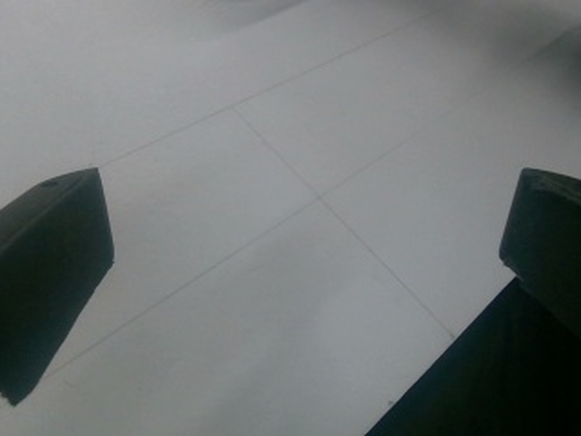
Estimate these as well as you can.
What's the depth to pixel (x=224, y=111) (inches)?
about 10.6 in
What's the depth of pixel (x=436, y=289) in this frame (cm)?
about 22.2 cm
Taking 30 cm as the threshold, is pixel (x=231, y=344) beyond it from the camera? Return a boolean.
false
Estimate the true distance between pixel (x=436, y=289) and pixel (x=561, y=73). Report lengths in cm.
about 25.9 cm
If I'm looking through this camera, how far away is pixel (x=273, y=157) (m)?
about 0.255 m
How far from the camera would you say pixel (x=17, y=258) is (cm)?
about 6.1 cm
